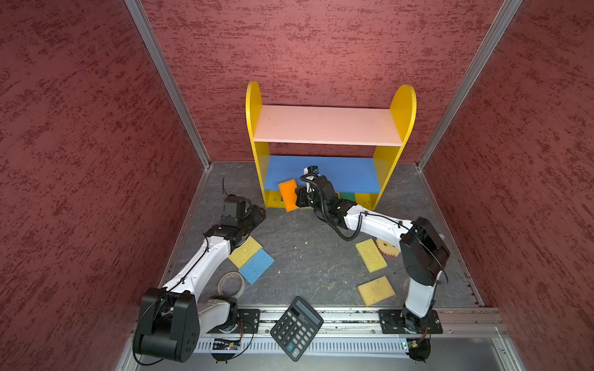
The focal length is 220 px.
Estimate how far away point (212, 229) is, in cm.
61.7
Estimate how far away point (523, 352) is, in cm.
68.9
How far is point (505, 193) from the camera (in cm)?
75.1
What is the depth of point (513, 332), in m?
0.721
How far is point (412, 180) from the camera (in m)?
1.189
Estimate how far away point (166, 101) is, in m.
0.926
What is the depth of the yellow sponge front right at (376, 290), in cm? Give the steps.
Endpoints: (361, 296), (390, 285)
Real span ≈ 11.7 cm
Span in the image = √((390 - 361)² + (296 - 285)²) = 31 px
Distance from the camera = focal length · real span / span in the image = 220 · 11.7 / 31 = 83.0 cm
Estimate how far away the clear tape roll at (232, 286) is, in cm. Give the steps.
Endpoints: (222, 276), (242, 295)
Real span ≈ 10.4 cm
Span in the image = √((242 - 222)² + (295 - 276)²) = 28 px
Distance from the camera = focal length · real span / span in the image = 220 · 10.4 / 28 = 81.7 cm
